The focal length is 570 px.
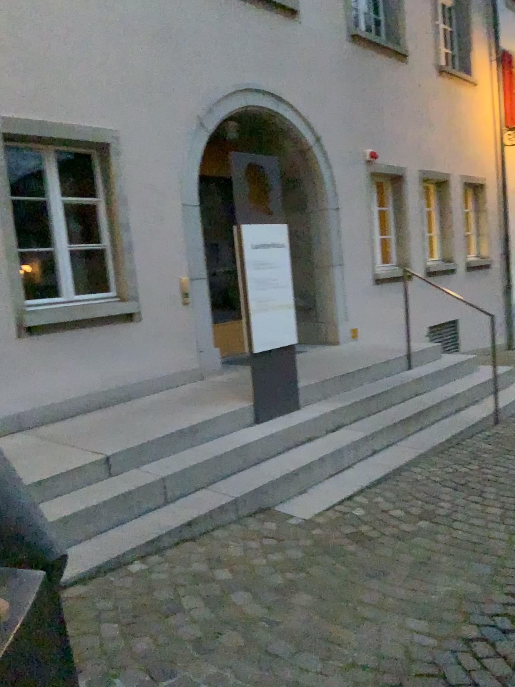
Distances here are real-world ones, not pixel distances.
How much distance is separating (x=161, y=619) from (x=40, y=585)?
56.0 inches

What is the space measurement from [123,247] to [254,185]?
1346mm

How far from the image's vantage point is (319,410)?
4.44m

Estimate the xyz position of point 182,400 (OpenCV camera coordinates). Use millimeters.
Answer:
(-598, 517, 4621)

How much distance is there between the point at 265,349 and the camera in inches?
170

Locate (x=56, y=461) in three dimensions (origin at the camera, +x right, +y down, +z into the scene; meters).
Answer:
(-1.19, 0.75, 3.39)

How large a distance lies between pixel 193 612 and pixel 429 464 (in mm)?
2385

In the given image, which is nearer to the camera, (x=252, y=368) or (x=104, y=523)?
(x=104, y=523)

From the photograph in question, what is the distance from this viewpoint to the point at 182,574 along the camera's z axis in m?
2.70

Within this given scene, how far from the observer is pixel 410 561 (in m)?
2.84

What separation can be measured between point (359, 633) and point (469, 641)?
420mm

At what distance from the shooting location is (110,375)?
15.9ft

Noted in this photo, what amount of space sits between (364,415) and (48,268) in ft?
9.45

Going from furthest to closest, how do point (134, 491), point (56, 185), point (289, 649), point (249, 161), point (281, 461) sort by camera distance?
point (56, 185) → point (249, 161) → point (281, 461) → point (134, 491) → point (289, 649)

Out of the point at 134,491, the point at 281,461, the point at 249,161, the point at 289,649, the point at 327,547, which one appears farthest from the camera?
the point at 249,161

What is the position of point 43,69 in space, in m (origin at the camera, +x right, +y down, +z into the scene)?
(-1.64, -2.04, 4.38)

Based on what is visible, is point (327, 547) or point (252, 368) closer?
point (327, 547)

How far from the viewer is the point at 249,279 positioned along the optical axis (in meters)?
4.23

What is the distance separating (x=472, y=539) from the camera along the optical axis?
307 centimetres

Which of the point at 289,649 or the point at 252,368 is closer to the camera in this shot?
the point at 289,649

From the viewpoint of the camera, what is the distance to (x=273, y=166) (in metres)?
4.45

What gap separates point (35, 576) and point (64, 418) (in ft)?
11.5

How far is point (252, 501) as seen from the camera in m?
3.51
